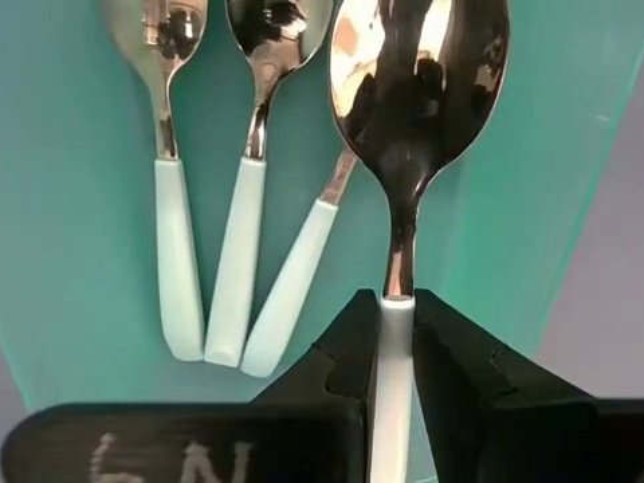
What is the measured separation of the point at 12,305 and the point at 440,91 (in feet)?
0.649

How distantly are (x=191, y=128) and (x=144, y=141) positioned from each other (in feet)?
0.061

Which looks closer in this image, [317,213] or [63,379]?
[317,213]

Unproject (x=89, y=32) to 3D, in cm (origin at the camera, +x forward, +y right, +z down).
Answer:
(13.9, -7.1, -6.4)

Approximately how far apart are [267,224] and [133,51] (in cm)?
6.7

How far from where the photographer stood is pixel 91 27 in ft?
0.455

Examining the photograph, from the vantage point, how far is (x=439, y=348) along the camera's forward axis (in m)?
0.080

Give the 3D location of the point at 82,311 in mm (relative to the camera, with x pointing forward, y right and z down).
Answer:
(195, -101, 30)

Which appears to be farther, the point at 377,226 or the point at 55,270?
the point at 55,270

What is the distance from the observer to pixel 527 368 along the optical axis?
65 mm

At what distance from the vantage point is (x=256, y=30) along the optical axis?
0.388 feet

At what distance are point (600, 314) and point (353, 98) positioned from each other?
145mm

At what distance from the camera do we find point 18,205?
173mm

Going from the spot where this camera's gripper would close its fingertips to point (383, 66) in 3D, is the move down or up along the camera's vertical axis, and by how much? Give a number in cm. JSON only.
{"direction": "up", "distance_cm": 5.5}

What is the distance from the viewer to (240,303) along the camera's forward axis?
0.549ft

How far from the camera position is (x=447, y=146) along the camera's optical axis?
9.6 centimetres

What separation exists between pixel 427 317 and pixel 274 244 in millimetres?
86

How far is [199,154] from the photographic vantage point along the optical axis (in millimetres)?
152

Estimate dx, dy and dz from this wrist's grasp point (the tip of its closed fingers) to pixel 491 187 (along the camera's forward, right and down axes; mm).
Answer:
(38, 38, -36)

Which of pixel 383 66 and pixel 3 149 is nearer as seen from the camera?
pixel 383 66

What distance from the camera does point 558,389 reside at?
0.193ft

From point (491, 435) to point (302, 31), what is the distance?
106mm

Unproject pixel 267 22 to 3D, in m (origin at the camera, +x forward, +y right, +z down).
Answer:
(0.117, -0.014, -0.058)

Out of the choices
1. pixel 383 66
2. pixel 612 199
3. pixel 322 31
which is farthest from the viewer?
pixel 612 199

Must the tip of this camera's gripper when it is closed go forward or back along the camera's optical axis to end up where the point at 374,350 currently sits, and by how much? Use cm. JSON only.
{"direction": "back", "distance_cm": 3.2}

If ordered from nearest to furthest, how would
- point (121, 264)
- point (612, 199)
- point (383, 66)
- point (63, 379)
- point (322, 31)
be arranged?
point (383, 66) < point (322, 31) < point (612, 199) < point (121, 264) < point (63, 379)

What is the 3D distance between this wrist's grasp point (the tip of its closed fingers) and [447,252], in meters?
0.060
